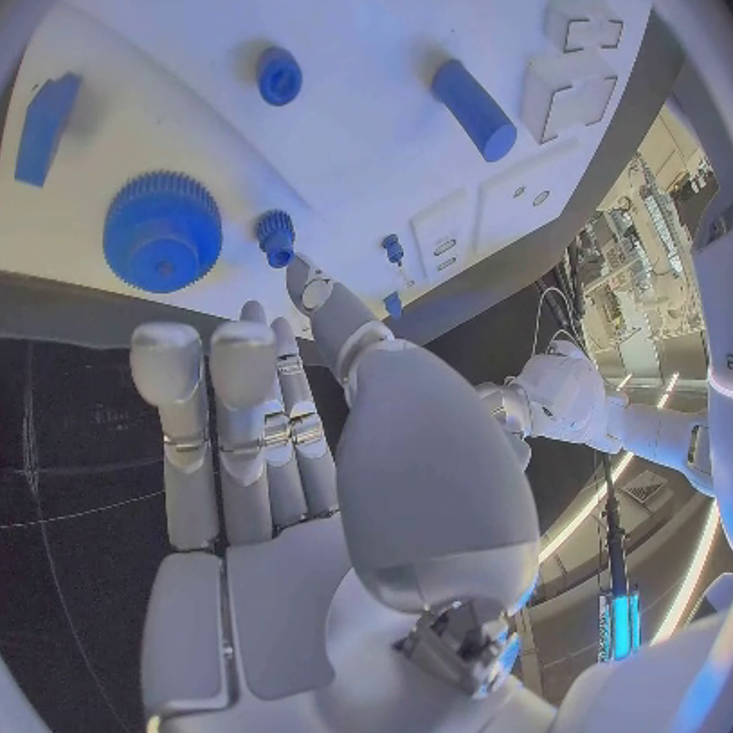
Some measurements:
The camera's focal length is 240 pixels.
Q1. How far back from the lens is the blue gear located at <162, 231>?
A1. ~2.9 inches

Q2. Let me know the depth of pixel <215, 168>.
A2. ~3.2 inches

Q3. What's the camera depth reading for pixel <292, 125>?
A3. ~2.9 inches

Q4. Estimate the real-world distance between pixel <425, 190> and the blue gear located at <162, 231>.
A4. ~6.4 inches

